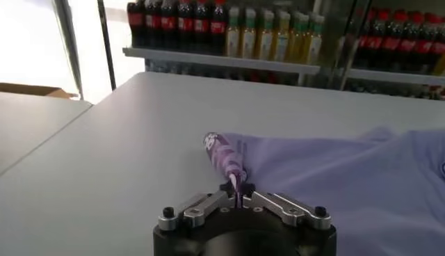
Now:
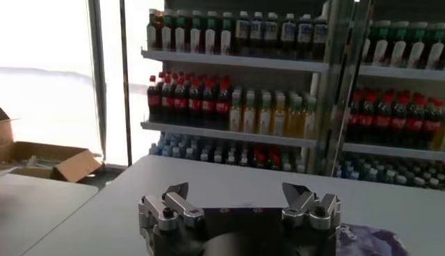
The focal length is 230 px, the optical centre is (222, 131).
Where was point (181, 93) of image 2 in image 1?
[168, 10]
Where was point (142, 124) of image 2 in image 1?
[124, 50]
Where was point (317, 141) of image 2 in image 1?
[321, 67]
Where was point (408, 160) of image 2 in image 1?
[403, 89]
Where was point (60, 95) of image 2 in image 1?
[13, 21]
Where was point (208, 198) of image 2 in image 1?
[229, 110]
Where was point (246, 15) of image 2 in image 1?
out of view
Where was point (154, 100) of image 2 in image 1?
[136, 19]
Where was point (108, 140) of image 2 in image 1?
[84, 78]
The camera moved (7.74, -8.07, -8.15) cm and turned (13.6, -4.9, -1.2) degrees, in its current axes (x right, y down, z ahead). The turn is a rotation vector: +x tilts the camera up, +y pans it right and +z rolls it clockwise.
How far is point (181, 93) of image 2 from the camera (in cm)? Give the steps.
Match in image 1: (168, 10)
Lens distortion: small
With the camera's turn undone = (168, 10) rotated by (-13.6, 4.9, 1.2) degrees = (194, 73)
Shift in y = 73 - 93 = -20 px
Pixels from centre = 73 - 131 = -58 px
Depth = (focal length * move down - pixels from centre * move ahead) / shift = (230 * (-8.07) - (-58) * (-8.15)) / (-20) = (-1856.1 - 472.7) / (-20) = -2328.8 / (-20) = 116.4 cm
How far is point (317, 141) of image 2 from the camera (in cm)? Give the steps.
Match in image 1: (321, 67)
Lens distortion: small
With the camera's turn undone = (321, 67) rotated by (-13.6, 4.9, 1.2) degrees = (342, 124)
Shift in x = 342 - 317 = 25 px
Pixels from centre = 342 - 222 = 120 px
Depth = (focal length * move right - pixels from centre * move ahead) / shift = (230 * 7.74 - 120 * (-8.15)) / 25 = (1780.2 - (-978)) / 25 = 2758.2 / 25 = 110.3 cm
